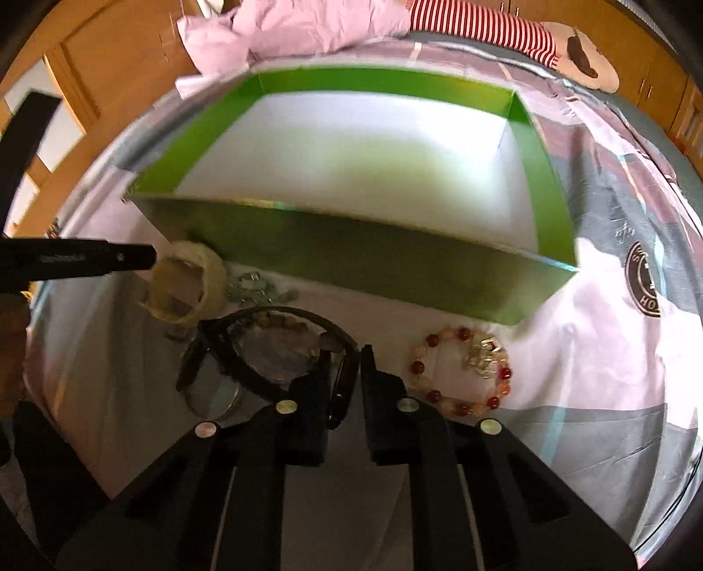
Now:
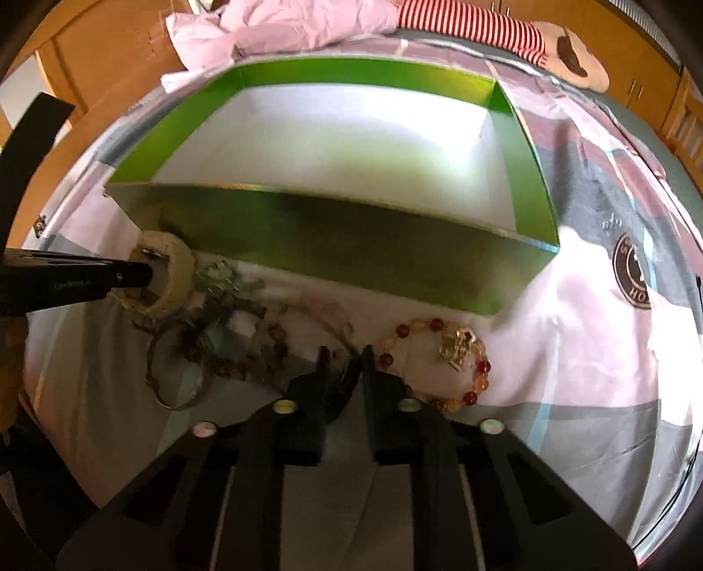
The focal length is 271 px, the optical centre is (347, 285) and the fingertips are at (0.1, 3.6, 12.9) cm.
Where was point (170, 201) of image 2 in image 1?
[200, 217]
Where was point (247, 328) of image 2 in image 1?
[280, 339]
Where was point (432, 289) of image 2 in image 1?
[458, 301]
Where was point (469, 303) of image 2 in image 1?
[493, 314]
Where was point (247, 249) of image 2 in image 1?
[280, 261]
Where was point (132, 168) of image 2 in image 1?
[154, 178]
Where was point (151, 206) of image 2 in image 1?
[179, 216]
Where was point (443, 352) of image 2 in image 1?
[469, 359]
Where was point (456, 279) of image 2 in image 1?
[479, 292]
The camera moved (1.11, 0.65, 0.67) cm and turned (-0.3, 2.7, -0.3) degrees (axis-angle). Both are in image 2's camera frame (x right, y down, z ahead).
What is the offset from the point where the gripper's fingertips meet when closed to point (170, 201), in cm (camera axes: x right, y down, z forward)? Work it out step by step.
Same point in image 1: (200, 217)
Lens distortion: too large to triangulate
Estimated depth ≈ 12.4 cm
Right of the camera ≈ -10.1 cm
Down from the camera ≈ -4.8 cm
Offset = (right, down, depth) - fingertips = (-10.1, -4.8, 12.4) - (0.1, 3.6, 12.9) = (-10.2, -8.4, -0.5) cm
Between the fingers? no
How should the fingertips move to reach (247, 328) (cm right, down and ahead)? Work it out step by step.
Same point in image 1: (280, 339)
Lens distortion: too large to triangulate
Estimated depth ≈ 15.1 cm
Right of the camera ≈ -6.0 cm
Down from the camera ≈ 2.6 cm
Offset = (right, down, depth) - fingertips = (-6.0, 2.6, 15.1) - (0.1, 3.6, 12.9) = (-6.1, -1.0, 2.2) cm
Between the fingers? no
